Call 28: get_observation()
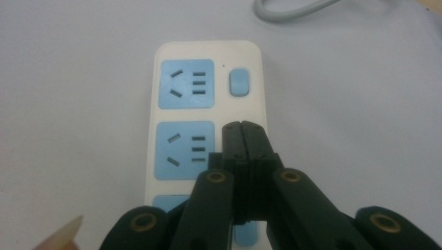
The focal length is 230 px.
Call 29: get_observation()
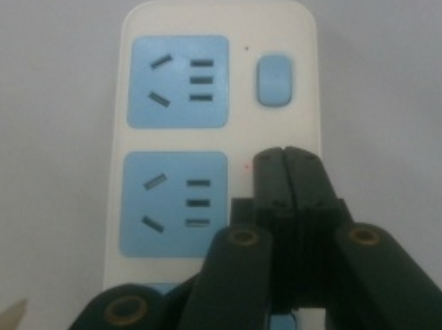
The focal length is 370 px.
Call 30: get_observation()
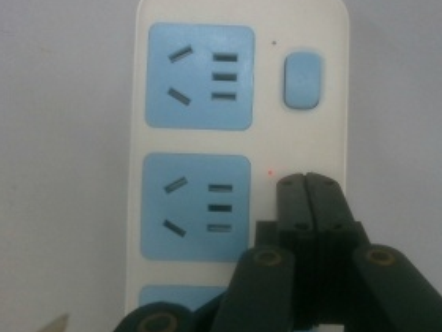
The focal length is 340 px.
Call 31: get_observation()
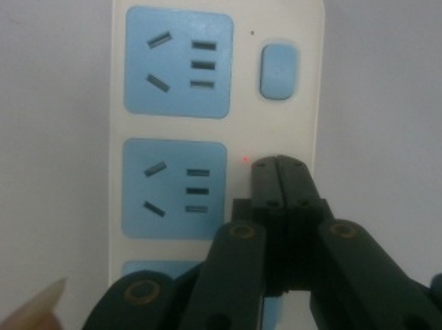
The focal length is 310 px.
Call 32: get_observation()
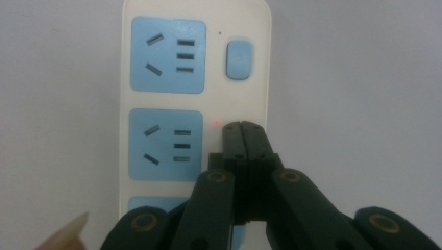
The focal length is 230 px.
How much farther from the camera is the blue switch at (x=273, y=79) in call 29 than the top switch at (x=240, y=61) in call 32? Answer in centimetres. 2.0
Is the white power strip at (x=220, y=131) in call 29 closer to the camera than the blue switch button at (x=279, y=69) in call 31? Nope.
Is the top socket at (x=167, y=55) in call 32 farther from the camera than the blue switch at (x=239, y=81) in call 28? Nope.
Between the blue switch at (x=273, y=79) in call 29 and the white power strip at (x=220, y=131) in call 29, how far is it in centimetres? 2.6
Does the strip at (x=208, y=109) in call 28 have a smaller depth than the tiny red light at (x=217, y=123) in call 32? Nope.
